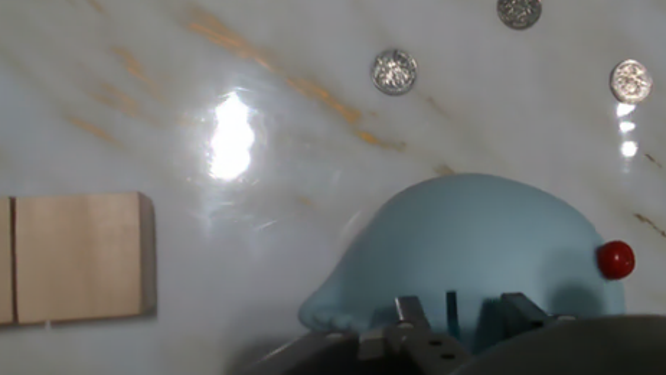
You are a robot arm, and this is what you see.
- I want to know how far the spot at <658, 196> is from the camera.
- That's 35.8 centimeters.
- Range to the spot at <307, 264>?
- The depth is 32.8 centimeters.
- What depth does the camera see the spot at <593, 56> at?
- It's roughly 35.7 centimeters from the lens.
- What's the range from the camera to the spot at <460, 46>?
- The spot at <460, 46> sits about 34.7 centimeters away.
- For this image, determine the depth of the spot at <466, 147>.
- Depth: 34.4 centimeters.
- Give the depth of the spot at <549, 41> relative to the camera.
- Close to 35.4 centimeters.
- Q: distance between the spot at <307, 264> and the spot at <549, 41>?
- Just about 18.0 centimeters.
